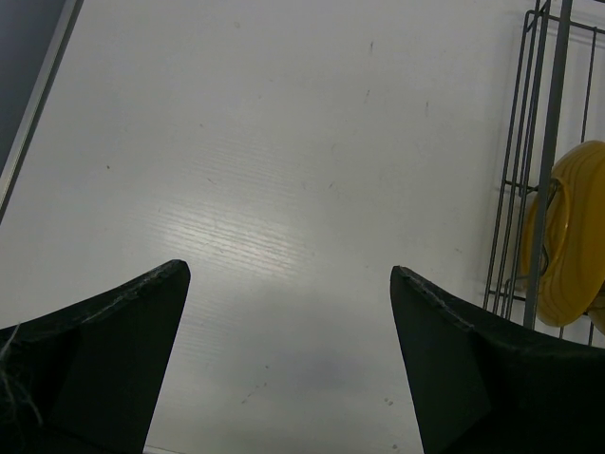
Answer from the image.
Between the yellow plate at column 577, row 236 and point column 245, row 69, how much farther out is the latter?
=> 4.9 inches
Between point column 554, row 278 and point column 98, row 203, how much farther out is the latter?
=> 3.1 inches
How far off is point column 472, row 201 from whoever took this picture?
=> 14.8 inches
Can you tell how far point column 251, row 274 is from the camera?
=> 13.7 inches
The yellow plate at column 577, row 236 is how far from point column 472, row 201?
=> 5.1 inches
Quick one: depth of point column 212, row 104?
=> 14.5 inches
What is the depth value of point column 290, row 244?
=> 14.0 inches
